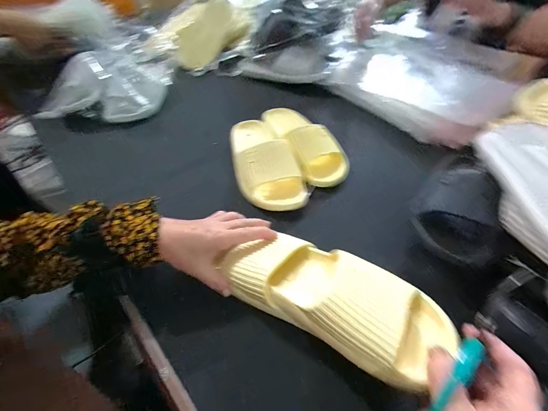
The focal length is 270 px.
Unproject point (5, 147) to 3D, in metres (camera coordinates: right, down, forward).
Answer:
(-1.752, -0.381, 1.755)

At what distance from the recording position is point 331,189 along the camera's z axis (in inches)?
19.00

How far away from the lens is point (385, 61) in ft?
2.785

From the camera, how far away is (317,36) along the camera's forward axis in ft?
2.262

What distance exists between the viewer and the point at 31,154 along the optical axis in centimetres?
176.2

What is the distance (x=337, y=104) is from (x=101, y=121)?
56.8cm

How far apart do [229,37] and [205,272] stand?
0.929 m

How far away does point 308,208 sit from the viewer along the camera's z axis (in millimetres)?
447

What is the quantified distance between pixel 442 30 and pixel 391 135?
0.611 metres

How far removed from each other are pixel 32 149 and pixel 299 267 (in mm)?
2198

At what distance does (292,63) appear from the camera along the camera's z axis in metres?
0.755

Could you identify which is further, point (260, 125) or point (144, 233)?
point (260, 125)

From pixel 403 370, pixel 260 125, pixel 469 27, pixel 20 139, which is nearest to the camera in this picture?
pixel 403 370

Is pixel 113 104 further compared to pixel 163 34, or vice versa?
pixel 163 34

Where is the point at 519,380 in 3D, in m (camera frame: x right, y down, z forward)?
(0.179, 0.128, 0.195)

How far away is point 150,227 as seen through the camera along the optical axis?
316 mm

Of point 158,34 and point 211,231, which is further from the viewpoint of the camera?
point 158,34

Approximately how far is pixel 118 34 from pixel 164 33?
15.5 cm

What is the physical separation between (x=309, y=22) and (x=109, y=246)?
26.43 inches

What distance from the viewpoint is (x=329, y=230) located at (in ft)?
1.419

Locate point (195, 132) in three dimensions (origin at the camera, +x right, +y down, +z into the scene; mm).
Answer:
(-221, -206, 760)

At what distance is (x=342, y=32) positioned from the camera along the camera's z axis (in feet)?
2.296

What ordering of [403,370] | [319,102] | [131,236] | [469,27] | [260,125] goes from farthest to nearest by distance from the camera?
[469,27] → [319,102] → [260,125] → [131,236] → [403,370]
